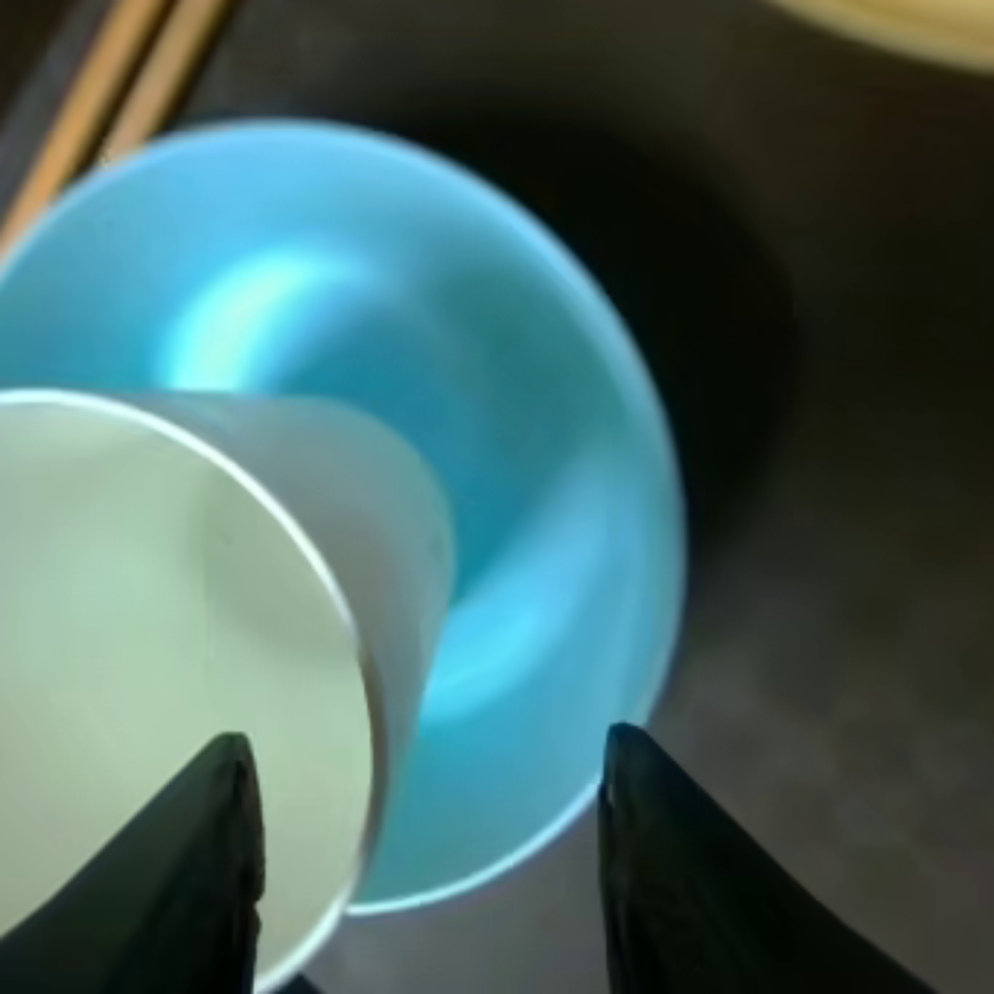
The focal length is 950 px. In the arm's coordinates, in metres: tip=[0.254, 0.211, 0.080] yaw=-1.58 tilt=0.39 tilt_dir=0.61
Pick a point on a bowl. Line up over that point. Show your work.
Bowl: pixel (281, 260)
Going straight down, the gripper lands at: (519, 601)
Gap right in the image: about -0.042 m
Gap up in the image: about 0.062 m
Image right, in the arm's axes = (cos(yaw), sin(yaw)) = (cos(-1.58), sin(-1.58)) = (-0.009, -1.000)
Image up, in the arm's axes = (-sin(yaw), cos(yaw)) = (1.000, -0.009)
Move = gap right * image right + gap up * image up = -0.042 * (-0.009, -1.000) + 0.062 * (1.000, -0.009) = (0.062, 0.041) m
Target = tip + move = (0.254, 0.211) + (0.062, 0.041) = (0.316, 0.252) m
Distance to move = sqrt(0.062^2 + 0.041^2) = 0.074 m
Lined up to begin with (within 0.02 m)? 0.074 >= 0.02, so no
